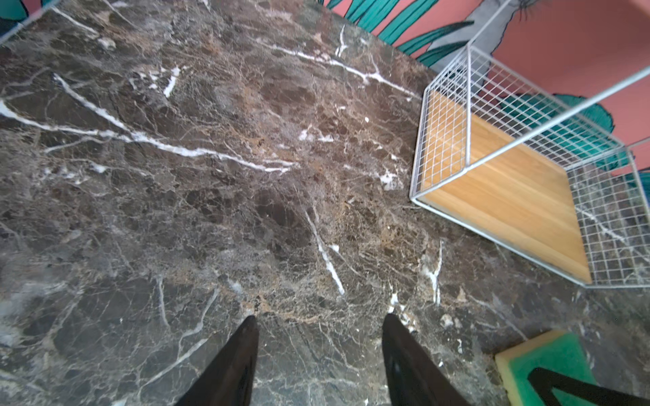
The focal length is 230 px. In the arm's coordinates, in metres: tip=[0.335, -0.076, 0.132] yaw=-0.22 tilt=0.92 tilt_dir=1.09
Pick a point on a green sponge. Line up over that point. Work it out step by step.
Green sponge: at (554, 351)
Going straight down, the gripper lands at: (270, 315)
Offset right in the picture ~ 0.313 m
Offset up in the picture ~ -0.040 m
Picture right, in the arm's axes = (cos(yaw), sin(yaw)) = (cos(-0.22), sin(-0.22)) = (0.976, -0.218)
Picture up, in the arm's axes = (-sin(yaw), cos(yaw)) = (0.218, 0.976)
Move = offset right * picture right + offset up * picture up = 0.313 * (0.976, -0.218) + (-0.040) * (0.218, 0.976) = (0.297, -0.107) m
Target = tip + move = (0.335, -0.076) + (0.297, -0.107) = (0.632, -0.183) m
Distance to move = sqrt(0.297**2 + (-0.107)**2) = 0.316 m
Lined up to begin with (within 0.02 m)? 0.316 >= 0.02, so no
